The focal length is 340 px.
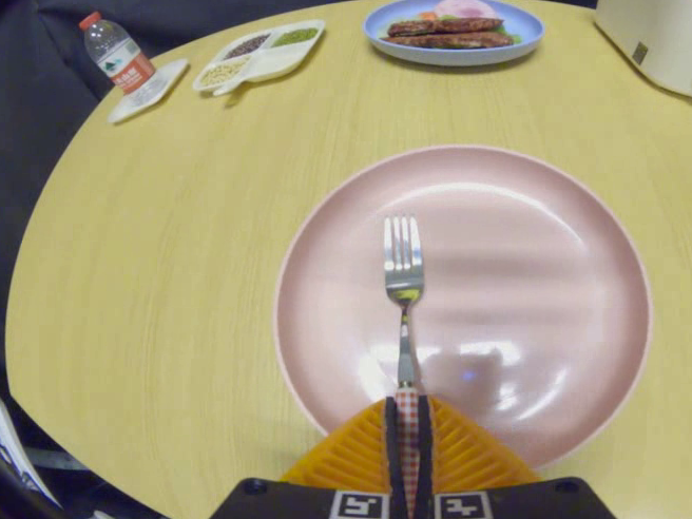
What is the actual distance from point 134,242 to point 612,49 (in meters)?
0.60

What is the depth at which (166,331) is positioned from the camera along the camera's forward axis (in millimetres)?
223

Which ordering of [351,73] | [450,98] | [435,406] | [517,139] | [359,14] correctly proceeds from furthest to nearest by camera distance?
[359,14], [351,73], [450,98], [517,139], [435,406]

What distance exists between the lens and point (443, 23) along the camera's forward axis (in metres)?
0.26

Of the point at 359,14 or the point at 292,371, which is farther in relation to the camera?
the point at 359,14

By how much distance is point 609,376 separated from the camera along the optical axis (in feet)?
0.43

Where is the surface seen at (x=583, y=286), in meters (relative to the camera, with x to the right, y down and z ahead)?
(0.133, 0.018, 0.159)

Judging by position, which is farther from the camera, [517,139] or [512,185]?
[517,139]

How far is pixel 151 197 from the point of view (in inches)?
11.37

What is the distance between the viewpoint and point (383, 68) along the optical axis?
0.977 ft

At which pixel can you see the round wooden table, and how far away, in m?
(157, 270), 0.248 m

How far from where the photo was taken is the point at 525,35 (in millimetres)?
263

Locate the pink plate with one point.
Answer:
(558,291)

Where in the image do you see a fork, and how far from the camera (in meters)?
(402, 265), 0.190 meters

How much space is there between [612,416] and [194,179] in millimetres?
359

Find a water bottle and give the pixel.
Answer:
[117, 54]

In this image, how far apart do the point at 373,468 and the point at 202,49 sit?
0.70 metres

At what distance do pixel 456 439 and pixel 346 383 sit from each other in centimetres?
7.8

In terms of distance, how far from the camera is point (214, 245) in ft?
0.79

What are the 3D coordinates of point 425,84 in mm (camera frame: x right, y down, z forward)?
(65, -188, 272)

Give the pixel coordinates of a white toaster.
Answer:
(674, 29)

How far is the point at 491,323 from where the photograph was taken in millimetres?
167

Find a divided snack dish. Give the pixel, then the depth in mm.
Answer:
(260, 54), 339 mm
